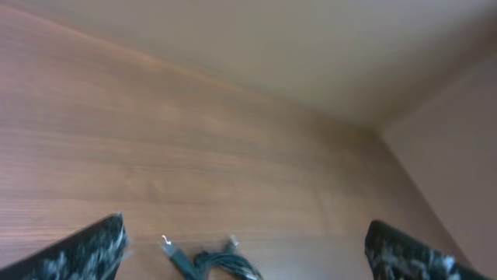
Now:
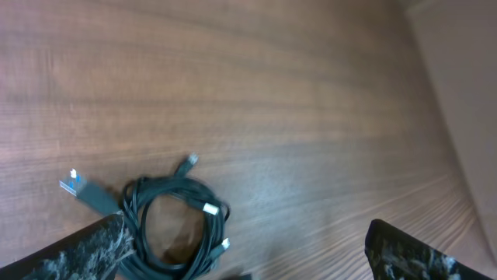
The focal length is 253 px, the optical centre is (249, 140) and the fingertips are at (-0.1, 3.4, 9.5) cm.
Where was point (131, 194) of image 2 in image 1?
[199, 263]
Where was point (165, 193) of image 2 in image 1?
[219, 264]
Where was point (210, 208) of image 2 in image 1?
[250, 276]
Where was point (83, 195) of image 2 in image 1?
[175, 257]
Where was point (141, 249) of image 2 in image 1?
out of view
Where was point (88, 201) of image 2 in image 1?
[177, 261]
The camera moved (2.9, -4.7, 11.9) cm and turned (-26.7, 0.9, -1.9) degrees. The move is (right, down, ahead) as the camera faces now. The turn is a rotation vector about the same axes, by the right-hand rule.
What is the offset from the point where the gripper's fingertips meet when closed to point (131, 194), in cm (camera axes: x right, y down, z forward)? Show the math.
In image 1: (199, 263)
Lens distortion: small
Without the rotation = (199, 263) rotated by (26.7, -0.9, 1.9) degrees = (198, 135)
Disparity in x = 198 - 131 = 67 px
Pixels from centre = 198 - 249 = -51 px
Depth = (focal length * move right - pixels from centre * move ahead) / disparity = (253 * 2.9 - (-51) * 11.9) / 67 = (733.7 - (-606.9)) / 67 = 1340.6 / 67 = 20.0 cm
Right of the camera = (x - centre x) * depth / focal length = (131 - 249) * 20.0 / 253 = -9.3 cm
Down from the camera = (y - centre y) * depth / focal length = (194 - 140) * 20.0 / 253 = 4.3 cm
Offset = (right, down, depth) - fingertips = (-9.3, 4.3, 20.0) - (-0.1, 3.4, 9.5) = (-9.2, 0.9, 10.5) cm
Would the fingertips close on that exact spot? no
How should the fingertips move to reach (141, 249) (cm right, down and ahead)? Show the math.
In image 1: out of view, so can't triangulate
Estimated depth ~ 20.0 cm
Right of the camera = (x - centre x) * depth / focal length = (141 - 249) * 20.0 / 253 = -8.5 cm
Down from the camera = (y - centre y) * depth / focal length = (249 - 140) * 20.0 / 253 = 8.6 cm
Offset = (right, down, depth) - fingertips = (-8.5, 8.6, 20.0) - (-0.1, 3.4, 9.5) = (-8.4, 5.2, 10.5) cm
Would the fingertips close on that exact spot? no
